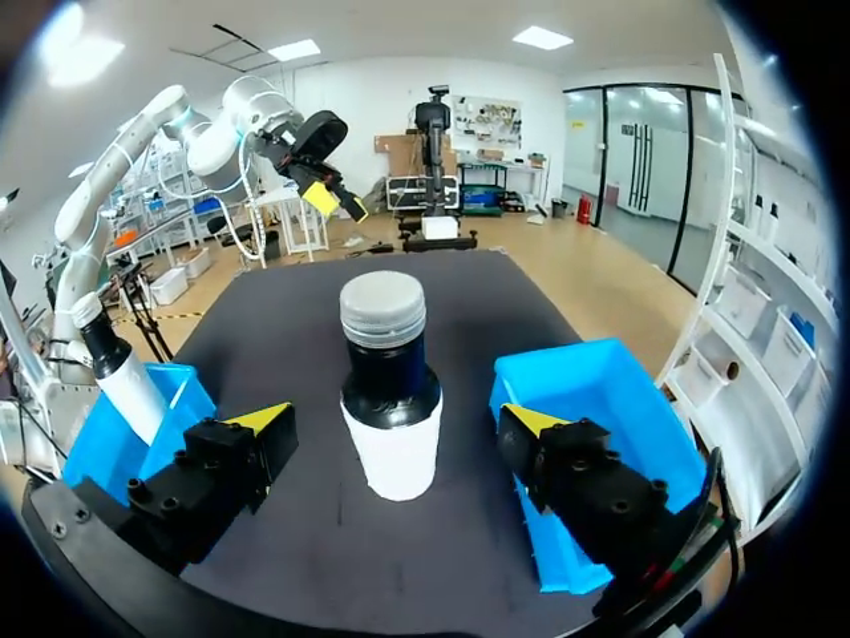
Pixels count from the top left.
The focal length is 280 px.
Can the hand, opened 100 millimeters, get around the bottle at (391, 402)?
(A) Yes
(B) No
A

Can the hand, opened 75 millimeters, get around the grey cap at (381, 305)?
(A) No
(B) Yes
B

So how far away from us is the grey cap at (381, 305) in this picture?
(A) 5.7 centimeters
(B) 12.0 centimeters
B

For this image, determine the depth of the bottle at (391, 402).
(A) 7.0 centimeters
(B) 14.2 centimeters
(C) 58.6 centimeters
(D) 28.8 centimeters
B

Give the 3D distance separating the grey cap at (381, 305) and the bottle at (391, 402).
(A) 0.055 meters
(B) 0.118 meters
A

